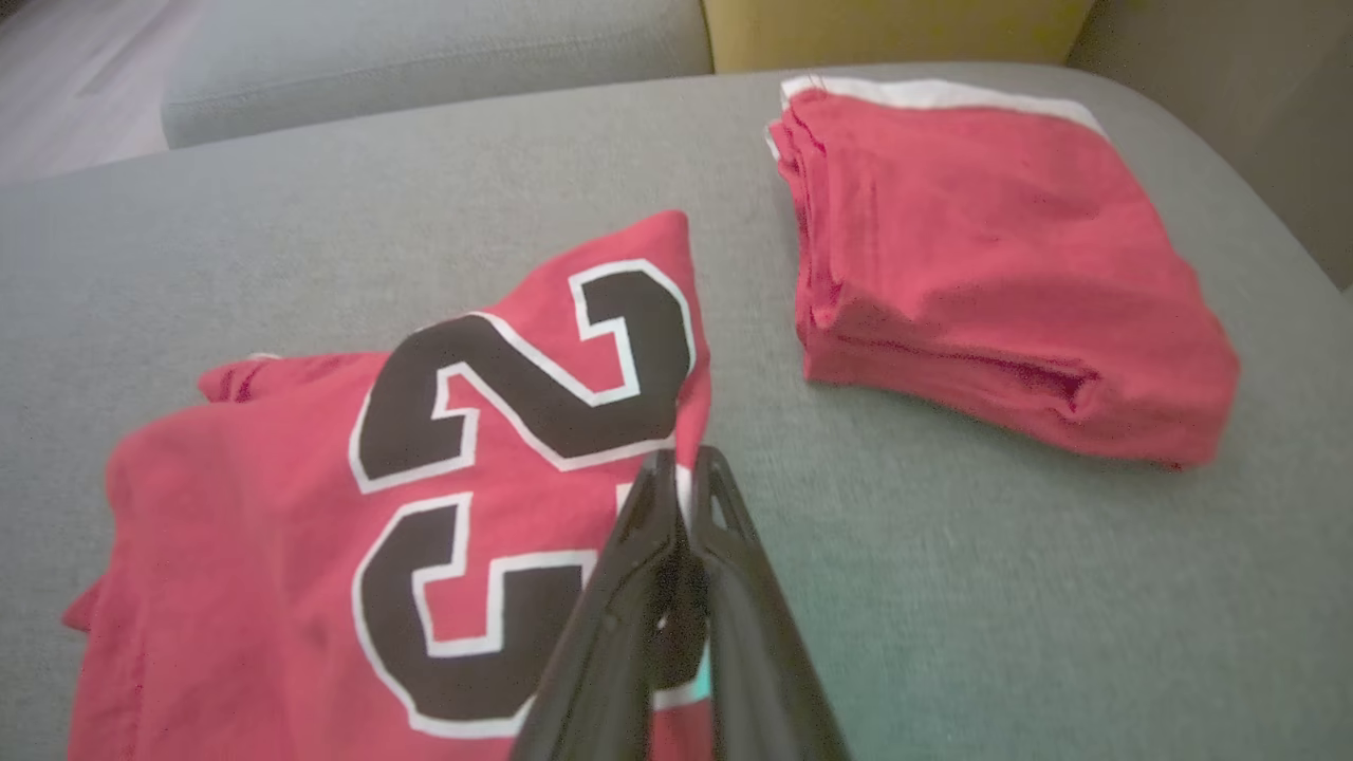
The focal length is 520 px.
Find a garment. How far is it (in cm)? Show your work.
Location: (998, 299)
Edge pixels: (800, 232), (1202, 297)
Apparent span = sqrt((1202 - 800)**2 + (297 - 232)**2) = 407 px
Physical span ~ 14.3 cm
Distance = focal length * physical span / apparent span = 520 * 14.3 / 407 = 18.3 cm
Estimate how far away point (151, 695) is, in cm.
13.7
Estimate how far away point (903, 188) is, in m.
0.181
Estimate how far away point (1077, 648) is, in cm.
16.0
